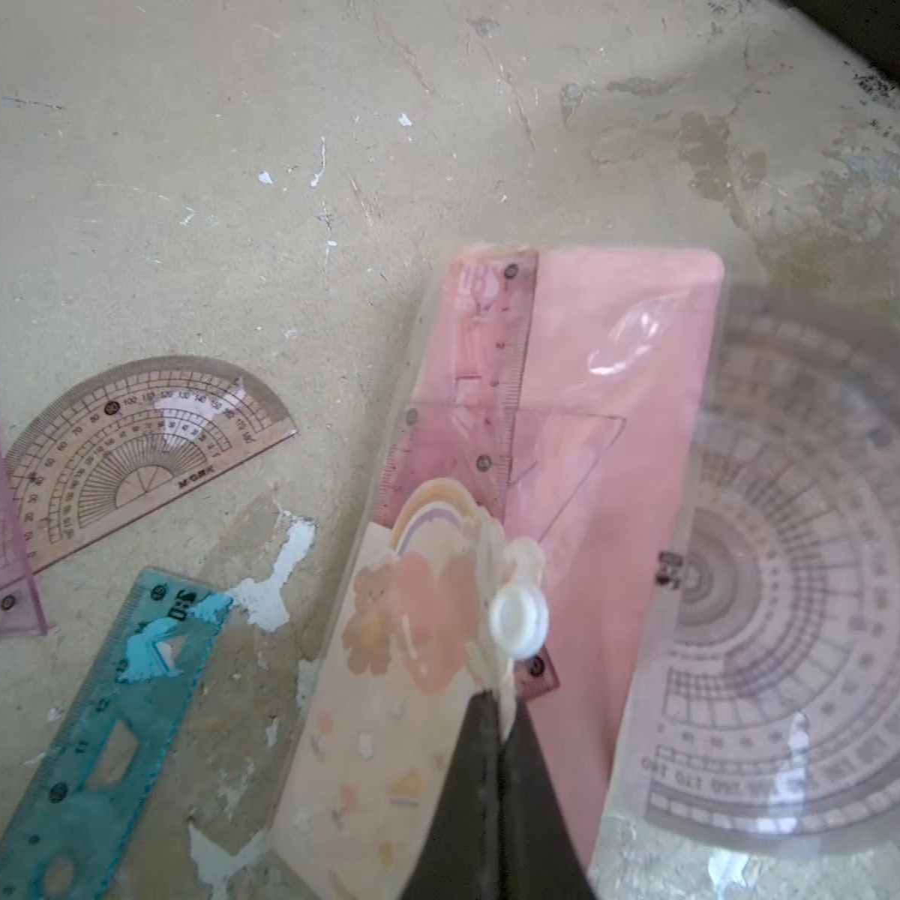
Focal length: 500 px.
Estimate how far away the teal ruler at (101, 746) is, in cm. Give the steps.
Real size ≈ 3.1 cm
Endpoints: (61, 726), (157, 776)
Size in the image = √((157 − 61)² + (776 − 726)²) = 108 px
Depth = focal length × real size ÷ size in the image = 500 × 3.1 ÷ 108 = 14.4 cm
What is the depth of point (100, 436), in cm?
17.2
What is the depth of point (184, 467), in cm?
17.0
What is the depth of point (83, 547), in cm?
15.8
